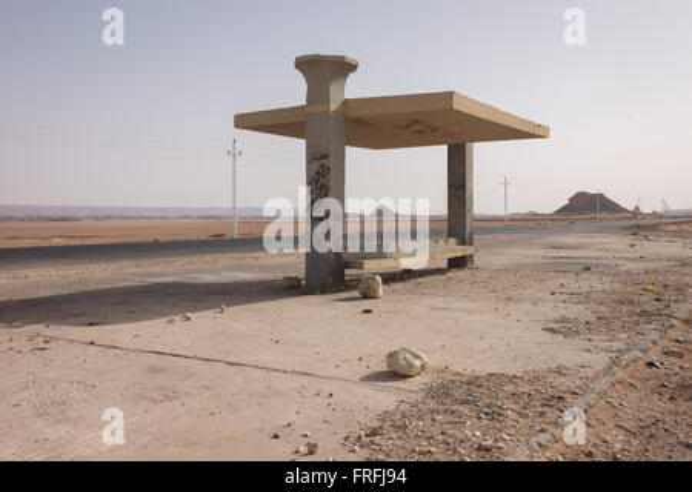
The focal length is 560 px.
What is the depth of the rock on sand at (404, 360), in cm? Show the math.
Endpoints: (385, 362), (428, 362)
Actual span ≈ 39.1 cm
Span in the image = 428 − 385 = 43 px
Depth = focal length × actual span / span in the image = 560 × 39.1 / 43 = 509.2 cm
